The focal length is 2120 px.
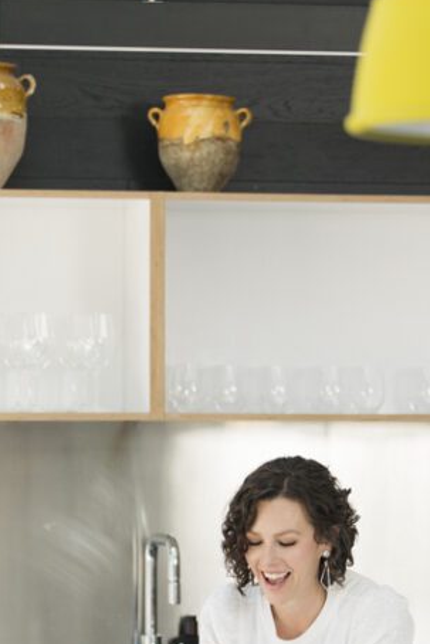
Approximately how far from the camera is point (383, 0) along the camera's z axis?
89.7 inches

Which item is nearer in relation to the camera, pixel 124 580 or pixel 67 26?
pixel 67 26

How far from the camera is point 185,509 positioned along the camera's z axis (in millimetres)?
5583

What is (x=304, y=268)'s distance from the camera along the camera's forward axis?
18.4 ft

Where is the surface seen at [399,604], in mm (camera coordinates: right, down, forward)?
(340, 522, 3883)

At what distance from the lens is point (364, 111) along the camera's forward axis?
2.27 meters

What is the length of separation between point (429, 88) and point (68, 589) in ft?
11.5

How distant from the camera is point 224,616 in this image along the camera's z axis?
3.96m

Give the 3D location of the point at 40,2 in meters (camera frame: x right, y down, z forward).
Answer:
(-0.35, -0.64, 4.27)

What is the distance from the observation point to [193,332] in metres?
5.62

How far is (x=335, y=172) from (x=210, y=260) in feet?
1.39

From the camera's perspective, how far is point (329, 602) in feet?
12.9

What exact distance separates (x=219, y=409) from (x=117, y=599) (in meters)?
0.62

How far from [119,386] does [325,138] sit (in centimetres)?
88

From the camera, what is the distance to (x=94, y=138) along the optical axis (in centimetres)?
557

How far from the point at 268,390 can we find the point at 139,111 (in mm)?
835

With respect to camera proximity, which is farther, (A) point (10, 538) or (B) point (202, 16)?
(A) point (10, 538)

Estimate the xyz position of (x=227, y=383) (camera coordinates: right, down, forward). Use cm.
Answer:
(3, 16, 534)

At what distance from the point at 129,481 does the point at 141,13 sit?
1705 millimetres

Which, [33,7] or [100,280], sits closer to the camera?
[33,7]

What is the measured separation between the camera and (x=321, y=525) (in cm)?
395
